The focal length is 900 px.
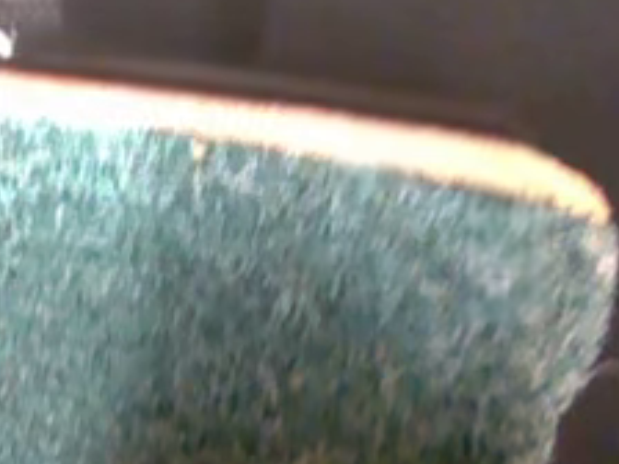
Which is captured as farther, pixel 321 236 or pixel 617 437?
pixel 617 437

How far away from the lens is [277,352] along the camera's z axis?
0.226 feet

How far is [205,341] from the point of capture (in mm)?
68

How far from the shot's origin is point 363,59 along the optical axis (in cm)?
10.2

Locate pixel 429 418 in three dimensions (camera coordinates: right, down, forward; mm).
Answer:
(9, 14, 72)

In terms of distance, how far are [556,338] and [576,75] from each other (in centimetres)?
4.4

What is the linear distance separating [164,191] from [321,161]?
0.45 inches

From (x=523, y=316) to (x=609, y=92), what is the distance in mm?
46

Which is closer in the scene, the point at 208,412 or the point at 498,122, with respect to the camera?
the point at 208,412

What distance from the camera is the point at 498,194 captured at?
68 mm

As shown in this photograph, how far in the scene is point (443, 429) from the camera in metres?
0.072

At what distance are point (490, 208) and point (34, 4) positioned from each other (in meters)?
0.054

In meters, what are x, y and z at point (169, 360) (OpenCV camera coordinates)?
(-0.011, 0.010, 0.068)

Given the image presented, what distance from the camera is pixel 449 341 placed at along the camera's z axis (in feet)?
0.230

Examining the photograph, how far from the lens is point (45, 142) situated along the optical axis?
63mm

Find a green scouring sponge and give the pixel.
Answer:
(263, 385)

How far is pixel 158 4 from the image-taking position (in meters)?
0.096
